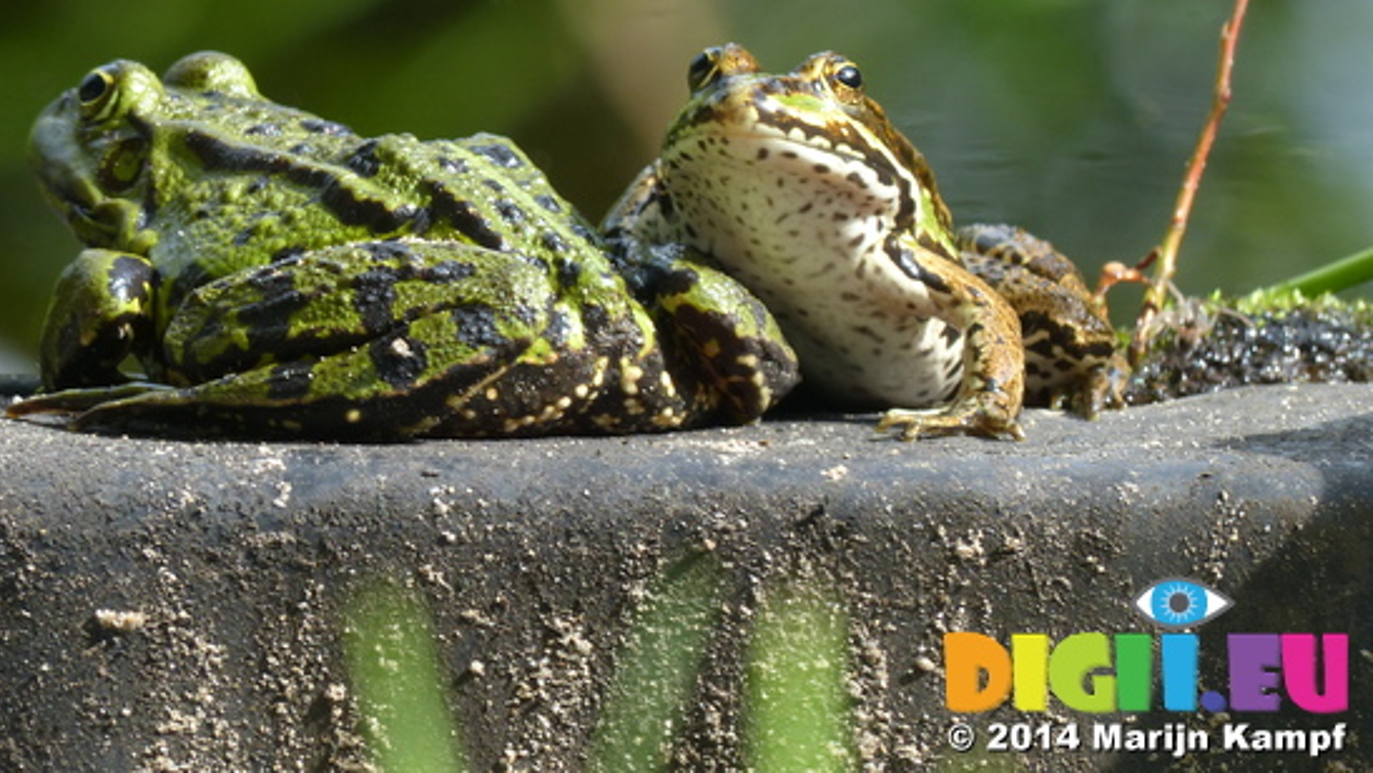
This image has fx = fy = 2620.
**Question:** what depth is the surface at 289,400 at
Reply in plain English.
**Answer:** The camera is separated from the surface at 289,400 by 21.6 centimetres.

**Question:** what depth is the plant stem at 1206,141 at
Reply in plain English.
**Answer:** The camera is separated from the plant stem at 1206,141 by 27.6 centimetres.

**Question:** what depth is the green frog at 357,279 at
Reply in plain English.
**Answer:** The camera is separated from the green frog at 357,279 by 22.0 centimetres.

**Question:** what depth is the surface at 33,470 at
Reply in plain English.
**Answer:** The camera is separated from the surface at 33,470 by 20.2 centimetres.

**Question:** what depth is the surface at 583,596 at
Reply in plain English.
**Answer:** The camera is separated from the surface at 583,596 by 19.9 centimetres.

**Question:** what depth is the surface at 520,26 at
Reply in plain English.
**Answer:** The camera is separated from the surface at 520,26 by 34.3 centimetres.

